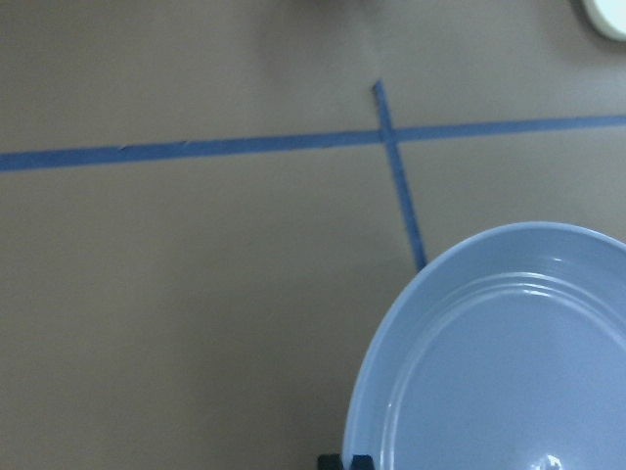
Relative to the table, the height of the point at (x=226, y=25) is 0 mm.
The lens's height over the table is 246 mm.
